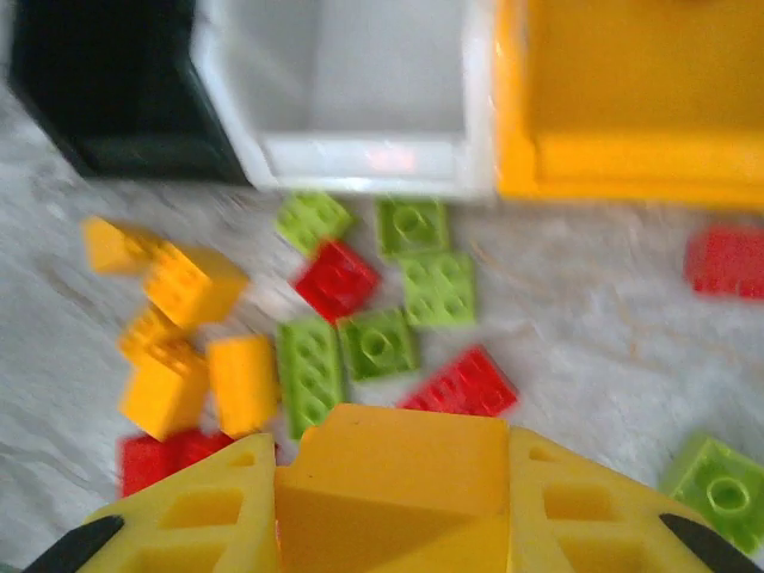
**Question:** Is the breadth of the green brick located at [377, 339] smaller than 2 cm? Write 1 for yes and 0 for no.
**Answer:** 0

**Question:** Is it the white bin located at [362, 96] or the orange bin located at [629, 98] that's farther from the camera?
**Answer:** the white bin

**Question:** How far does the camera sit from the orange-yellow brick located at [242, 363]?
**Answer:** about 23.6 cm

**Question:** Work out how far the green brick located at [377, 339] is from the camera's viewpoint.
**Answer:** about 22.3 cm

